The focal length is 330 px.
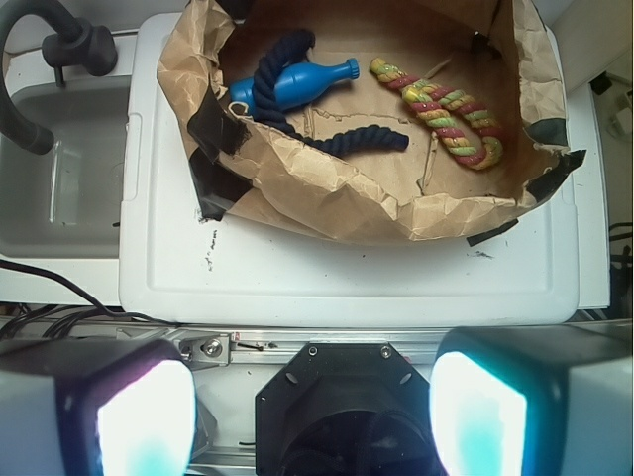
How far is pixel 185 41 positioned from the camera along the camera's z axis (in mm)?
206
